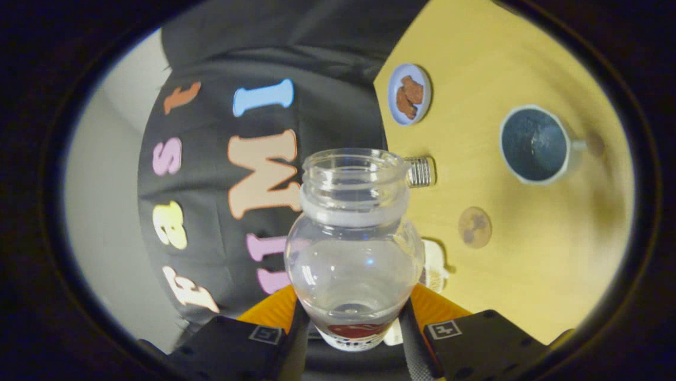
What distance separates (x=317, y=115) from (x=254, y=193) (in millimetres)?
418

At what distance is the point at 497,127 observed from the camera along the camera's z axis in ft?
0.64

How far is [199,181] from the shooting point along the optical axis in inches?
26.62

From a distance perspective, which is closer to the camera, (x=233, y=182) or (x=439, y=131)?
(x=439, y=131)

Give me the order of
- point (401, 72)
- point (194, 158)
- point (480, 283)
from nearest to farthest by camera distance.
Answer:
1. point (480, 283)
2. point (401, 72)
3. point (194, 158)

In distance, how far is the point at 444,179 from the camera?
35.4 cm

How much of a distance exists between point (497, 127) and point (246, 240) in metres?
0.82

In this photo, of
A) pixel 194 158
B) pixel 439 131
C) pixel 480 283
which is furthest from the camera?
pixel 194 158

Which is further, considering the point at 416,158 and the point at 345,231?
the point at 416,158

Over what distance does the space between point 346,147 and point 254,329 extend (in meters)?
0.70

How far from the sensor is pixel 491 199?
228mm

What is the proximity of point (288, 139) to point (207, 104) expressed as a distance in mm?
526

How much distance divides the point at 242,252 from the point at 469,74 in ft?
2.96

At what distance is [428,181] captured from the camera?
0.38 meters

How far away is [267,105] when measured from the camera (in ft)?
2.32

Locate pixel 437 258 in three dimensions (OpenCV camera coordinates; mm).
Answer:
(220, 173, 369)

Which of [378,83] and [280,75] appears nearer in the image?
[378,83]

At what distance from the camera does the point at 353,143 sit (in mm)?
718

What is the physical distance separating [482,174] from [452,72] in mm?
225

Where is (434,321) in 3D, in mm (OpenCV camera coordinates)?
(47, 75, 67)

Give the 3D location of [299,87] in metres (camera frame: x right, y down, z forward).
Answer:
(-0.175, -0.505, 0.712)

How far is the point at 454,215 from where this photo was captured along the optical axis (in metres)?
0.33

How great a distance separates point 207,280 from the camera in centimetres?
65.0
